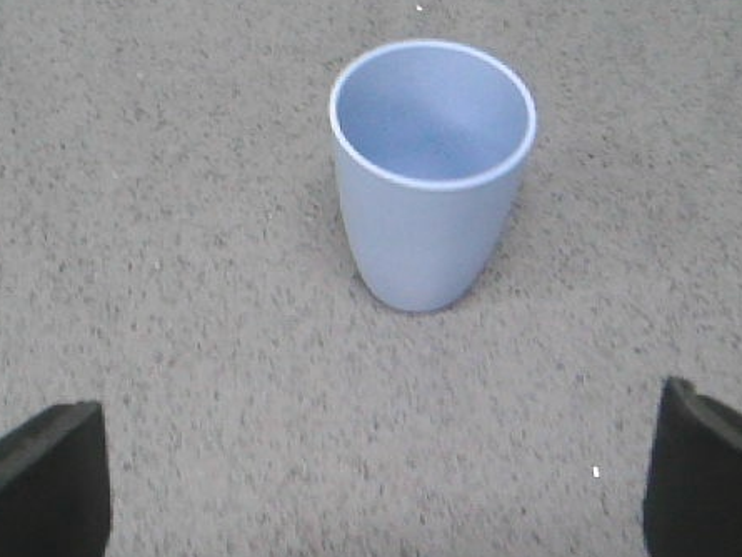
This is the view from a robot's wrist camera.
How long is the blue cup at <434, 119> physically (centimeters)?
approx. 11.4 cm

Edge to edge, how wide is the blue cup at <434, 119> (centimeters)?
approx. 7.0 cm

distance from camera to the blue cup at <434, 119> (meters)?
approx. 0.356 m

